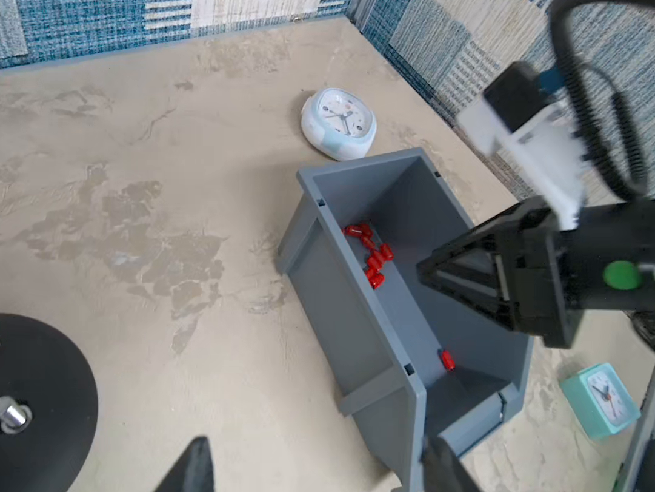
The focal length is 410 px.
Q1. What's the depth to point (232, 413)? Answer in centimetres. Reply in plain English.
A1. From the lens, point (232, 413) is about 34.0 cm away.

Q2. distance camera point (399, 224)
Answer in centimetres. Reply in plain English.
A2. The distance from the camera to point (399, 224) is 46.9 cm.

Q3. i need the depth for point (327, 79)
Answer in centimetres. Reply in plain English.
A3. From the lens, point (327, 79) is about 62.2 cm away.

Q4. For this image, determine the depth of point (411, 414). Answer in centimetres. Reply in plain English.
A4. Point (411, 414) is at a depth of 29.2 cm.

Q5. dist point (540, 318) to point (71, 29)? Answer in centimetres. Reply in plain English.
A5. Straight-line distance, point (540, 318) to point (71, 29): 55.6 cm.

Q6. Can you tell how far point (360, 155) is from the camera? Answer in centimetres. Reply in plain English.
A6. Relative to the camera, point (360, 155) sits at a depth of 52.9 cm.

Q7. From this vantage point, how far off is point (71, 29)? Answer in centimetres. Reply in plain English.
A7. Point (71, 29) sits 46.6 cm from the camera.

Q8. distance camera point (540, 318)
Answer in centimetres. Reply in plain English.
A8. Point (540, 318) is at a depth of 23.4 cm.

